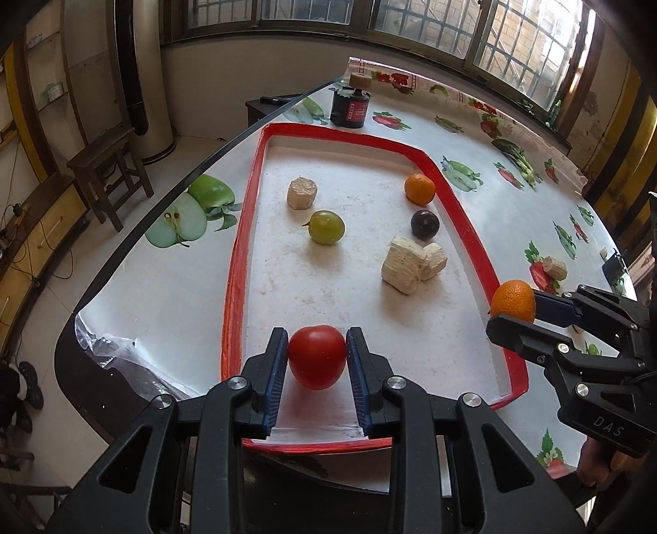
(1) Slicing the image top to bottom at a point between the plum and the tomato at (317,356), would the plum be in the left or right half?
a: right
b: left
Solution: a
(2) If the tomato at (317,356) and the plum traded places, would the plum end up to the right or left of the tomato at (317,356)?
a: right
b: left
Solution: b
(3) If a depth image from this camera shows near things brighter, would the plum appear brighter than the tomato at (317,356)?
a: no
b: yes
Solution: a
